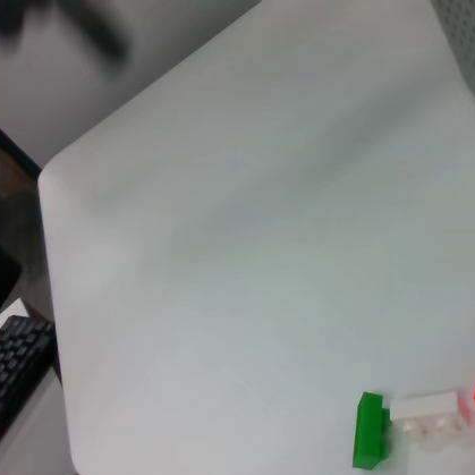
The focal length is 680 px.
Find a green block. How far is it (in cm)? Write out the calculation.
Pixel: (372, 418)
Edge pixels: (369, 470), (376, 395)
Size in pixels = sqrt((376 - 369)^2 + (470 - 395)^2) = 75 px
True size ≈ 3.3 cm
Depth = focal length * true size / size in pixels = 680 * 3.3 / 75 = 29.9 cm
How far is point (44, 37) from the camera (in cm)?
66.7
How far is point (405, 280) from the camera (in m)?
0.371
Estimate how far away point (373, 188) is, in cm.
42.7
